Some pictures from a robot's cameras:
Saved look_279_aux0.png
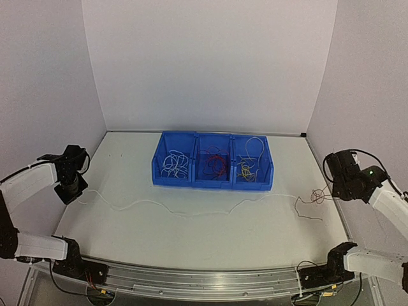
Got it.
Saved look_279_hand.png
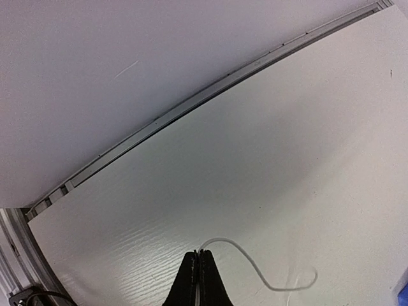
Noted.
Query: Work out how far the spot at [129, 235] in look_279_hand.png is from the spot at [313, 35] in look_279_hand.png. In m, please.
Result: 0.31
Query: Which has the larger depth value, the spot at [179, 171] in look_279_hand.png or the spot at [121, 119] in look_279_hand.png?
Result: spot at [179, 171] in look_279_hand.png
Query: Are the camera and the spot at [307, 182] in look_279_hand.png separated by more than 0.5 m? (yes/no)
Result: No.
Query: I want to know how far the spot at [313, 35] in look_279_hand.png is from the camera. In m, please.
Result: 0.22
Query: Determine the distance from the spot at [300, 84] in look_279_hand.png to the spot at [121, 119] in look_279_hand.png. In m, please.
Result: 0.19
